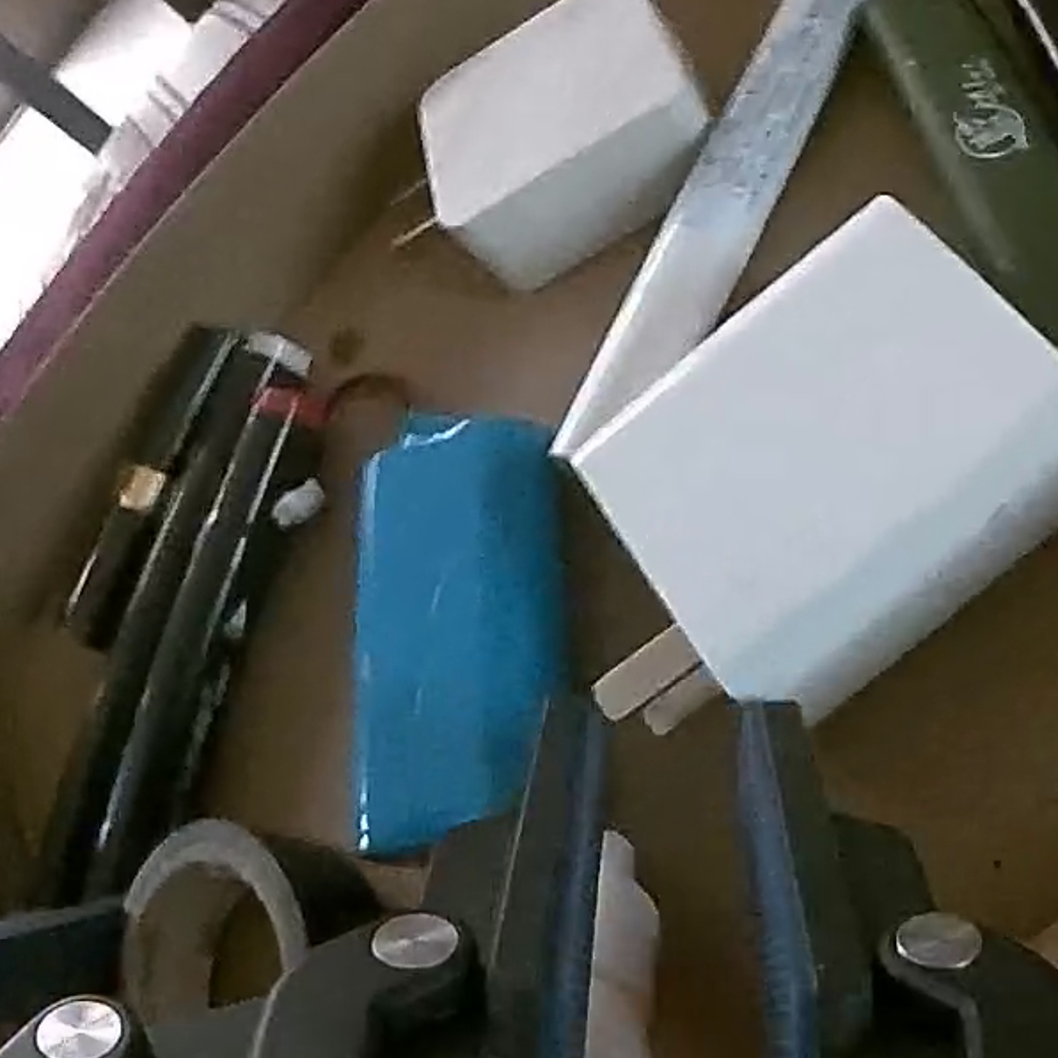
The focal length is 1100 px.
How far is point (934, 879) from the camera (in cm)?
13.3
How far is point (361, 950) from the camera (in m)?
0.077
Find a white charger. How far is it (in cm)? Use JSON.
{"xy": [876, 434], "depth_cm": 13.0}
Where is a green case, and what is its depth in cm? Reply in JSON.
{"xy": [1005, 153], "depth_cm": 15.4}
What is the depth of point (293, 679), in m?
0.194
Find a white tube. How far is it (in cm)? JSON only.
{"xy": [709, 233], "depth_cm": 17.3}
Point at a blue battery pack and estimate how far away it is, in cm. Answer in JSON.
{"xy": [462, 586], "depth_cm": 15.8}
